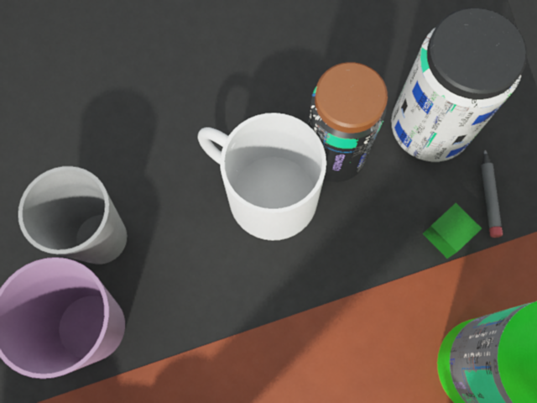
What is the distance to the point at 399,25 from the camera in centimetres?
65.0

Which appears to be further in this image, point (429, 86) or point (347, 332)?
point (347, 332)

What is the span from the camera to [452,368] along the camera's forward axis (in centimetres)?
50.3

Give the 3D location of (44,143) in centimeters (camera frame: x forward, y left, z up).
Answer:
(61.6, 23.1, 6.0)

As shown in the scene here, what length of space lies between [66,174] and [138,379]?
0.650ft

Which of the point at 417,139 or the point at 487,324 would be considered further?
the point at 417,139

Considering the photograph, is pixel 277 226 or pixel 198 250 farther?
pixel 198 250

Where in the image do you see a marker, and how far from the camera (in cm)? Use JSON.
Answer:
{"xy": [491, 197], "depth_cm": 58.4}

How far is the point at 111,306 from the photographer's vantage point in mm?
477

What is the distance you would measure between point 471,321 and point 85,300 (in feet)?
1.156

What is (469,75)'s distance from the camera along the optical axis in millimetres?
464

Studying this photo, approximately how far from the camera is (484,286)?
569 millimetres

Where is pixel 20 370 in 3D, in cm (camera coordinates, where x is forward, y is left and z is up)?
(44.8, 18.5, -12.6)

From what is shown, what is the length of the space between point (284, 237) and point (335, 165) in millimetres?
86

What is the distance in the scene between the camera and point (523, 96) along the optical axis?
0.625m

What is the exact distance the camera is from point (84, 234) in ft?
1.917

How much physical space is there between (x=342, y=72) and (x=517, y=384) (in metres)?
0.261

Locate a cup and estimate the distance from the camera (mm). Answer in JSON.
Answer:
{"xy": [72, 217], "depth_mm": 565}

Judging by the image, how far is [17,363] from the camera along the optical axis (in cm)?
45.4
